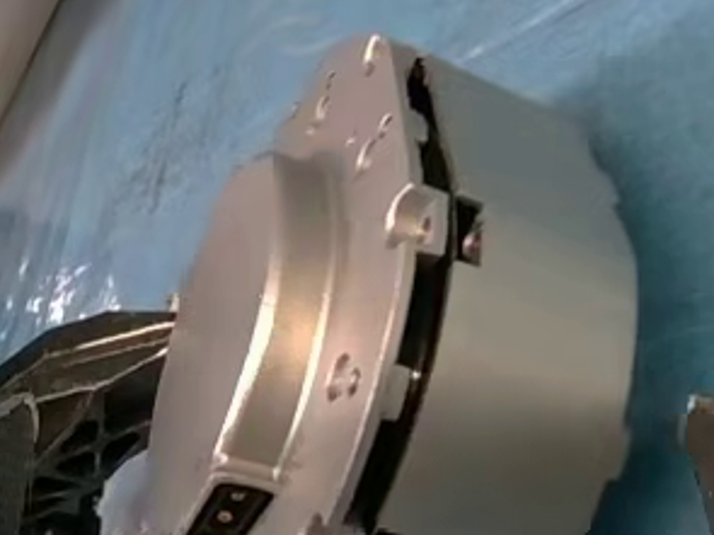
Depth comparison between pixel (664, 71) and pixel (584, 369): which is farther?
pixel (664, 71)
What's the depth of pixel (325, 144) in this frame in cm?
~13.2 cm
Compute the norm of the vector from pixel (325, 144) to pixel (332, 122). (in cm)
~0.3 cm
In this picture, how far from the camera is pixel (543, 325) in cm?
~10.4 cm
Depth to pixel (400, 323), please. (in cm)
~9.8 cm
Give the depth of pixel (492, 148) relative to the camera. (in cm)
~11.5 cm
